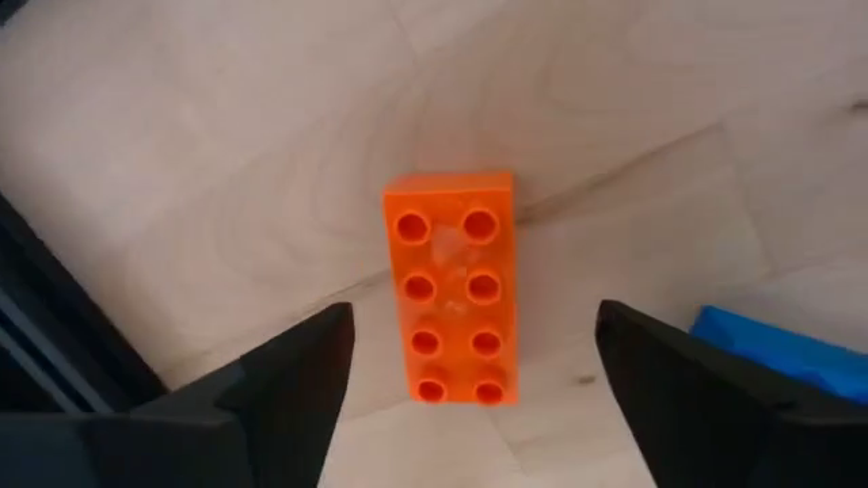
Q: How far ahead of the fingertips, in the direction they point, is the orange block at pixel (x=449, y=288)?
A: 0.009 m
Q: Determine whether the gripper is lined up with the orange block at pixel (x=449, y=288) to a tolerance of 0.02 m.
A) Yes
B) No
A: A
